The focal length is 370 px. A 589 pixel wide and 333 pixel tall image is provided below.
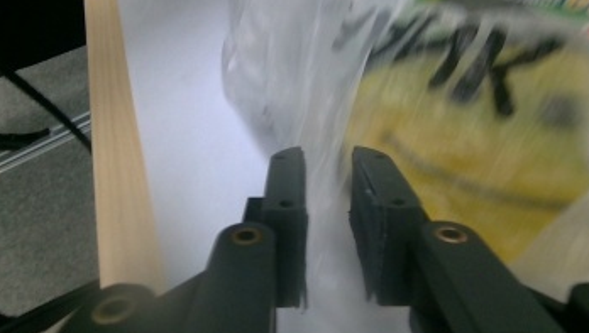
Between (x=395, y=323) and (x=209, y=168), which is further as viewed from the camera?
(x=209, y=168)

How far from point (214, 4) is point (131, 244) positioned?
5.78 inches

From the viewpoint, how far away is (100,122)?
0.699ft

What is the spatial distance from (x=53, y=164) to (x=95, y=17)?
98.4 cm

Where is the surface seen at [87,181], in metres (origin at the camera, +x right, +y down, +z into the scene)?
(-0.573, 0.042, 1.016)

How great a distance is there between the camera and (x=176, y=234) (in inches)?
5.78

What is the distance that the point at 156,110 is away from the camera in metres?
0.184

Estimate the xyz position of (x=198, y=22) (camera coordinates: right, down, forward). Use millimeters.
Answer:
(-57, -85, 215)

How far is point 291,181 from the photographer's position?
0.088 meters

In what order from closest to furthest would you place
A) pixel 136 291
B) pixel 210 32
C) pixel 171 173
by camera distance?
1. pixel 136 291
2. pixel 171 173
3. pixel 210 32

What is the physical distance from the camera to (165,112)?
7.20 inches

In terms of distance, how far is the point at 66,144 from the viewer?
3.618 ft

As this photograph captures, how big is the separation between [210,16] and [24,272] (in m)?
0.990

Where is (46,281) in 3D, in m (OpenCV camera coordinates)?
(-0.593, 0.275, 0.884)

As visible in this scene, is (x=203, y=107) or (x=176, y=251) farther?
(x=203, y=107)

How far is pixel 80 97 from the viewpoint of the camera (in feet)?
3.795

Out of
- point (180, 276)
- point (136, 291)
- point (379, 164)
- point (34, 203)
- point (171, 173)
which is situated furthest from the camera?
point (34, 203)

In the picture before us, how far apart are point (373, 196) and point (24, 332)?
1.254 ft

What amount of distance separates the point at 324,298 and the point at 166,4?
0.211 meters

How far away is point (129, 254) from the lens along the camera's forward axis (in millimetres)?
165

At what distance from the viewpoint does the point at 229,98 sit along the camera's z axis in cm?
17.8

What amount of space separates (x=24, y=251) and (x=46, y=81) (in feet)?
1.969

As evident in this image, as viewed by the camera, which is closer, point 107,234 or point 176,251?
point 176,251
